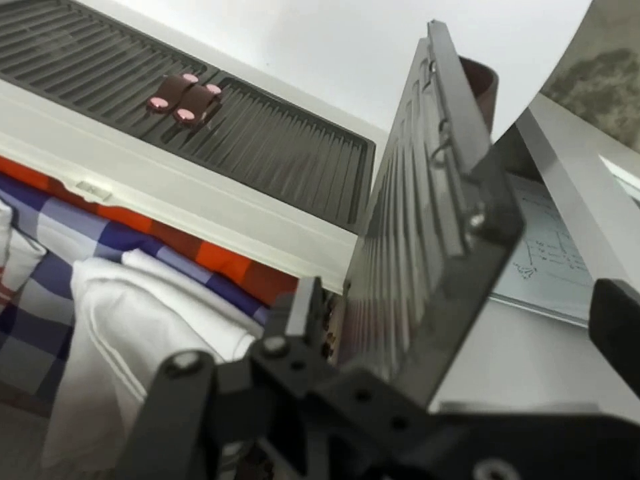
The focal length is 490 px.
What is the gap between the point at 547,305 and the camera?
3.210 ft

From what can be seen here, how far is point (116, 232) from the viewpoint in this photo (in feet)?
1.223

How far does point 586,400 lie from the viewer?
826mm

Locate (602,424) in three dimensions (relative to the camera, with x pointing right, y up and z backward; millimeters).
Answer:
(54, -35, -90)

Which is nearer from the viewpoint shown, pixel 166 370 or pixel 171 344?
pixel 166 370

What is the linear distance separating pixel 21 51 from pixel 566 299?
1.017 metres

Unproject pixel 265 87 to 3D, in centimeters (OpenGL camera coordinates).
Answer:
(-6.4, 18.0, -58.7)

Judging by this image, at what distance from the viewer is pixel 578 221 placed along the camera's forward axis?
28.61 inches

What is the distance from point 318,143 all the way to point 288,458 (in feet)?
1.467

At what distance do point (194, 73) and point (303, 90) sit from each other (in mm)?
137

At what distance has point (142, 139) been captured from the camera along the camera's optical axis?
0.401 metres

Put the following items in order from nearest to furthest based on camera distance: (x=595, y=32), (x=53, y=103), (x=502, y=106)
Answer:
1. (x=53, y=103)
2. (x=502, y=106)
3. (x=595, y=32)

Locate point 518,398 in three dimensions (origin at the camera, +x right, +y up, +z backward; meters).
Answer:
(0.326, -0.260, -0.782)

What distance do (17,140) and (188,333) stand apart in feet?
0.559

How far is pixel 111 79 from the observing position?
1.524 ft

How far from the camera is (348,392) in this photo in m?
0.092

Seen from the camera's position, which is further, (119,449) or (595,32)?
(595,32)

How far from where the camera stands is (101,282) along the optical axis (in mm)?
354

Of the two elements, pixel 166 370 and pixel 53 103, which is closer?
pixel 166 370

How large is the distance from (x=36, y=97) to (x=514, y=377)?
0.773 meters

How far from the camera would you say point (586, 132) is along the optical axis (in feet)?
3.949

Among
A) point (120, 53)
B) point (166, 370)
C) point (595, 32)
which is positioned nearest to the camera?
point (166, 370)

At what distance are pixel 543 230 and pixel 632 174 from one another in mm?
246
